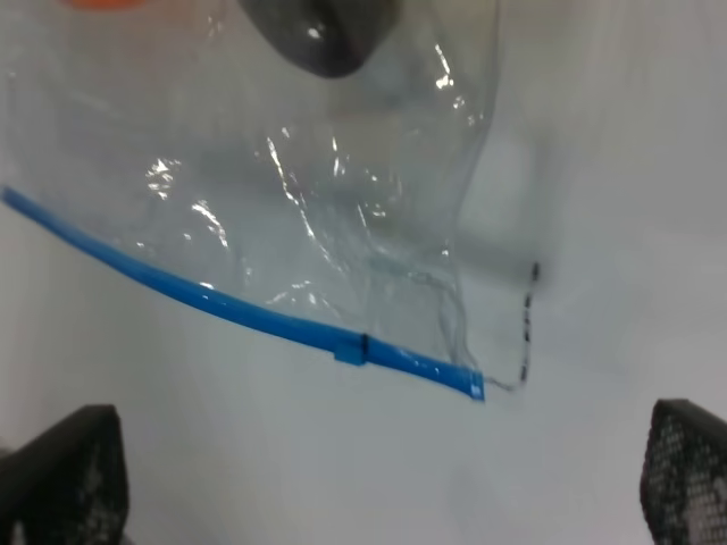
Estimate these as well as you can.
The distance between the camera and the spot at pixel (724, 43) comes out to nineteen centimetres.
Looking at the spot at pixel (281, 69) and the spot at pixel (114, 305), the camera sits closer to the spot at pixel (281, 69).
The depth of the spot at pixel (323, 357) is thirty-one centimetres.
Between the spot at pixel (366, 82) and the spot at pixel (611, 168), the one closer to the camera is the spot at pixel (611, 168).
